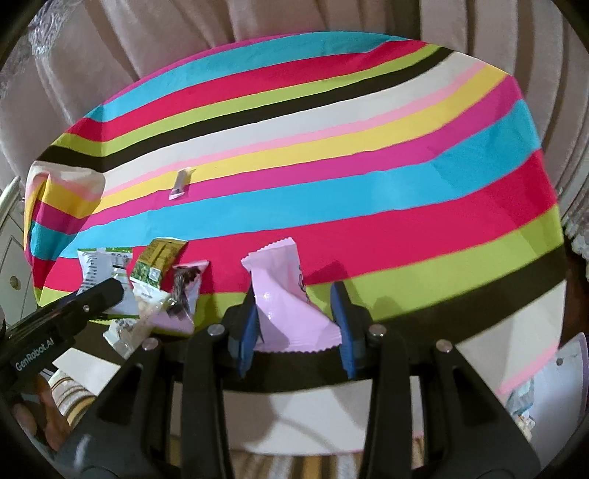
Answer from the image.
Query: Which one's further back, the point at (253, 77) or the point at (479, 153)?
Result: point at (253, 77)
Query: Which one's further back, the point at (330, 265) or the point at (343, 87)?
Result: point at (343, 87)
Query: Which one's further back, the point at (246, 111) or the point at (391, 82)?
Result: point at (246, 111)
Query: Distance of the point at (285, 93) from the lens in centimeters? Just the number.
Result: 38.1
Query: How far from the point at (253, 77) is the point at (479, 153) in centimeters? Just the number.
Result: 42.6
